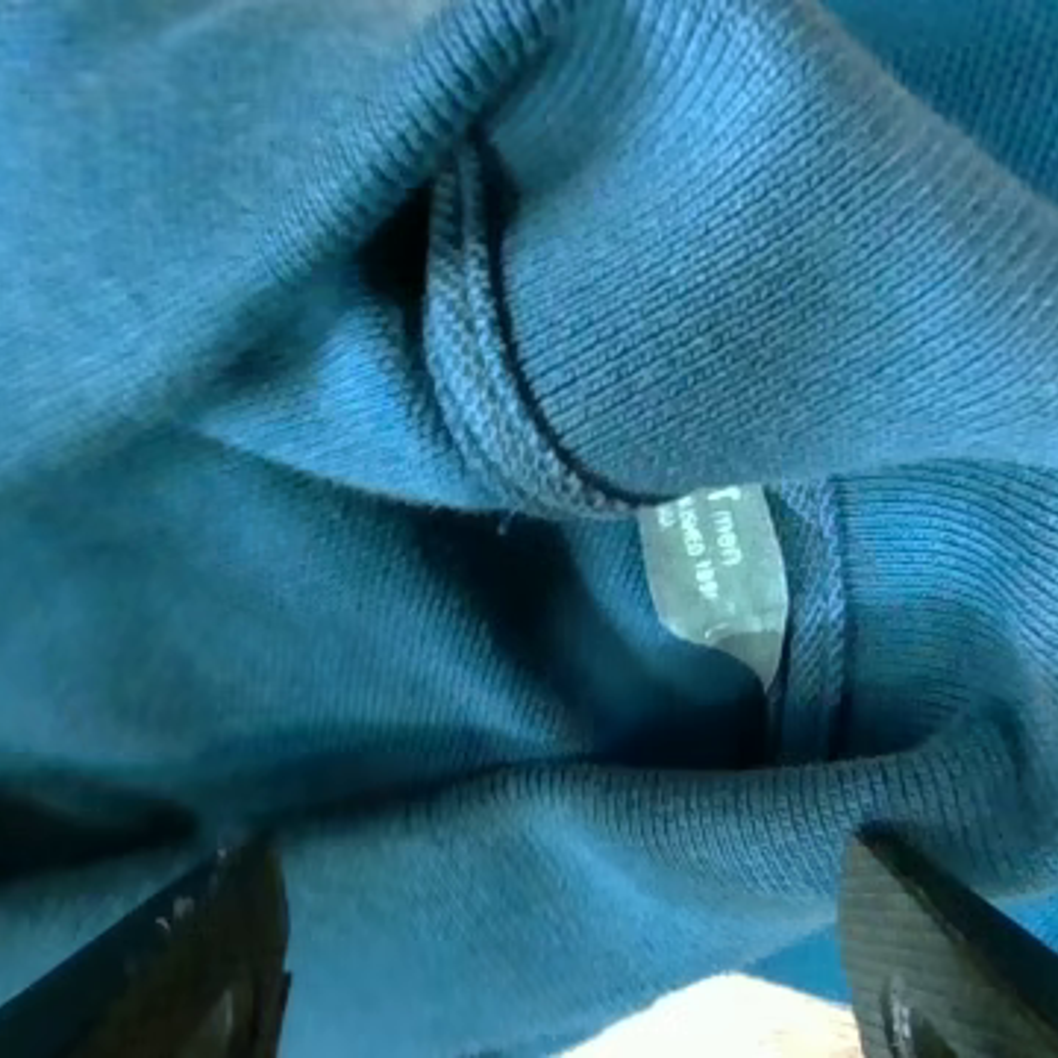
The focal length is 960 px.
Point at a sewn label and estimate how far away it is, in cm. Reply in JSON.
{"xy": [718, 559], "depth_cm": 11.6}
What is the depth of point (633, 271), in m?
0.082
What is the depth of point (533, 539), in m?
0.123
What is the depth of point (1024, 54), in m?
0.090
